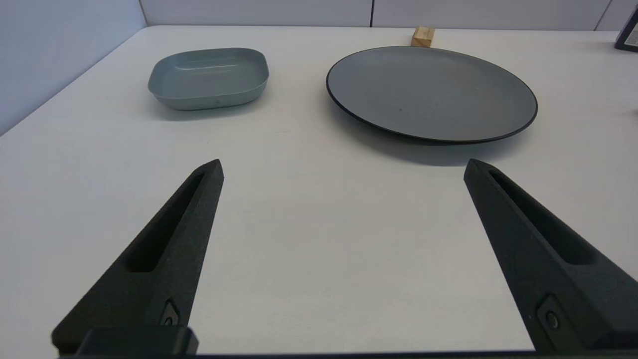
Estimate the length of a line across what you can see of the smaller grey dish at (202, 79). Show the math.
Physical size: about 13.6 cm
Edges: (148, 84), (268, 72)
Size in the image = sqrt((268 - 148)^2 + (84 - 72)^2) = 121 px
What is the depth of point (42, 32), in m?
0.362
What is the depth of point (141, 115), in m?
0.344
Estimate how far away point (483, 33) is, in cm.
55.9
